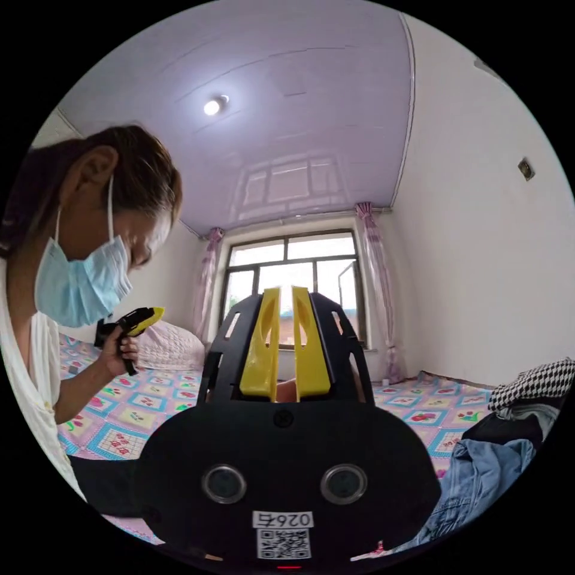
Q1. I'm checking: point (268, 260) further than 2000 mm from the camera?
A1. Yes.

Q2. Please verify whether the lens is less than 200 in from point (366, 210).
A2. Yes.

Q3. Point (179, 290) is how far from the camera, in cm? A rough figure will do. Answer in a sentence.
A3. Point (179, 290) has a depth from the camera of 287 cm.

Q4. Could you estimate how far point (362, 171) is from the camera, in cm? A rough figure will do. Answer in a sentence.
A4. The range from the camera to point (362, 171) is 184 cm.

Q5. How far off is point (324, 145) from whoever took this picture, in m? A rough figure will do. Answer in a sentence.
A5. Point (324, 145) has a depth from the camera of 1.56 m.

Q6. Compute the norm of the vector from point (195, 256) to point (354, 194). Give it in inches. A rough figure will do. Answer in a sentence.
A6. Point (195, 256) and point (354, 194) sit about 130 in from each other.

